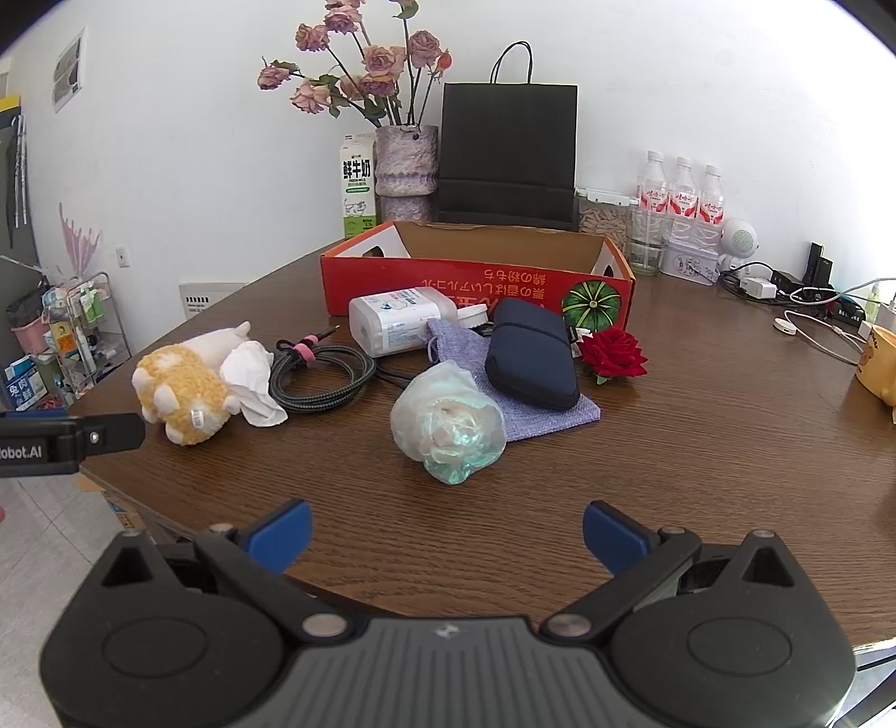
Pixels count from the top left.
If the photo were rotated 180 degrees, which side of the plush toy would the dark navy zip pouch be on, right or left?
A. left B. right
A
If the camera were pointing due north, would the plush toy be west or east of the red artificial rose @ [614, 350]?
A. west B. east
A
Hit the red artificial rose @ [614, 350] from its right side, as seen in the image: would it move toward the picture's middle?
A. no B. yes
B
